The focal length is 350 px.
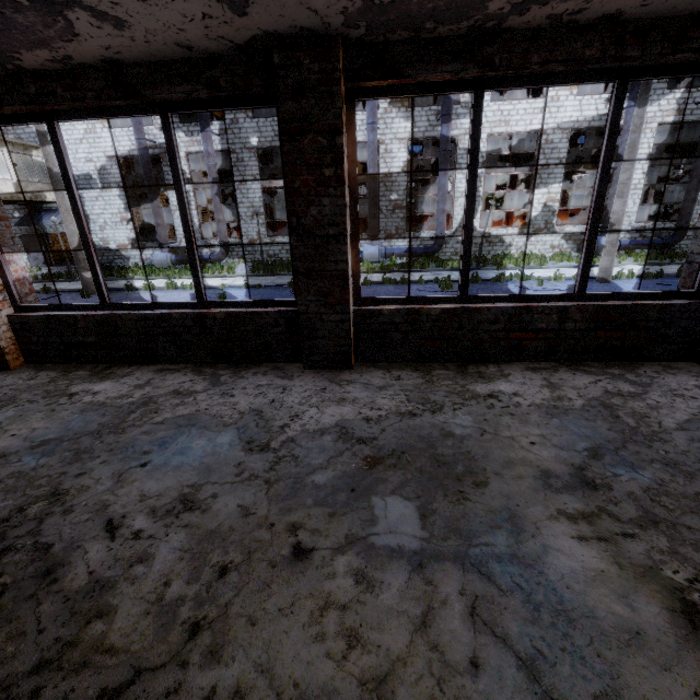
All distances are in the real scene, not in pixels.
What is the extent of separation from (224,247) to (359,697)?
77.5 ft

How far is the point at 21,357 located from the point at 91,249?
6.26ft

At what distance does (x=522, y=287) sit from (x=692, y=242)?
983 cm

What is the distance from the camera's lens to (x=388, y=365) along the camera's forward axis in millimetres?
4266

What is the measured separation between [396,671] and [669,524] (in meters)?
1.78

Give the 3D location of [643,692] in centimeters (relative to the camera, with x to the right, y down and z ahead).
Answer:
(111, 130, 133)

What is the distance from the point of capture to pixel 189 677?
4.69ft

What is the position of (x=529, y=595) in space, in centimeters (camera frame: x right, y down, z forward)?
(86, 118, 168)

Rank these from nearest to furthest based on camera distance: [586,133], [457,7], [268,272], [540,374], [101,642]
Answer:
[101,642] < [457,7] < [540,374] < [268,272] < [586,133]

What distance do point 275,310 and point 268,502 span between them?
2458mm

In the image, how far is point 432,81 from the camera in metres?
3.38

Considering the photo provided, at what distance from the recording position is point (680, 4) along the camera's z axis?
2.82 metres

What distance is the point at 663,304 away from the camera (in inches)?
151

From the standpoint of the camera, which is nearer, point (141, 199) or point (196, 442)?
point (196, 442)

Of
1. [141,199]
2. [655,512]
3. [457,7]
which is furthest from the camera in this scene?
[141,199]

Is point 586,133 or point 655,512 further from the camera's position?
point 586,133

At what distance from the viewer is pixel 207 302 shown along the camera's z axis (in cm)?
438

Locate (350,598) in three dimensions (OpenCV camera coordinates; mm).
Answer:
(3, 1207, 1697)

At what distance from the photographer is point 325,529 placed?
2074mm

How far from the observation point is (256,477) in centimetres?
252

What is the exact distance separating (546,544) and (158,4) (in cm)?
437

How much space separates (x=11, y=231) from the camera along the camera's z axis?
4.62 m

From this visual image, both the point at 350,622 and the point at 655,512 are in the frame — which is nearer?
the point at 350,622
